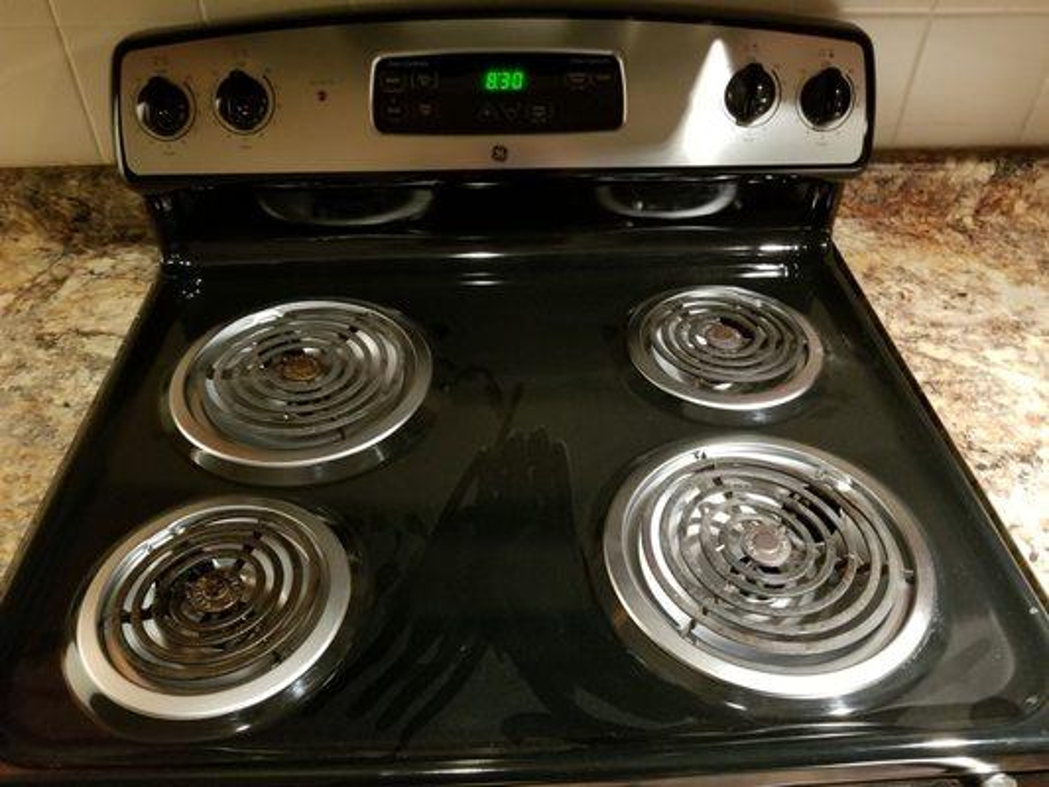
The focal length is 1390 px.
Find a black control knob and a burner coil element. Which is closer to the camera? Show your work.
Black control knob: pixel (750, 93), depth ≈ 134.5 cm
Burner coil element: pixel (770, 567), depth ≈ 113.2 cm
Depths: 113.2 < 134.5
Closer: burner coil element
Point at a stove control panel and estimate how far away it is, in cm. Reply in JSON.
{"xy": [493, 95], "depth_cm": 133.1}
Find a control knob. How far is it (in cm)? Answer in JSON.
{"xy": [164, 109], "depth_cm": 133.0}
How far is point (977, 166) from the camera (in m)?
1.525
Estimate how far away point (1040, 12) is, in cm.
143.1
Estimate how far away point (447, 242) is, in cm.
143.1
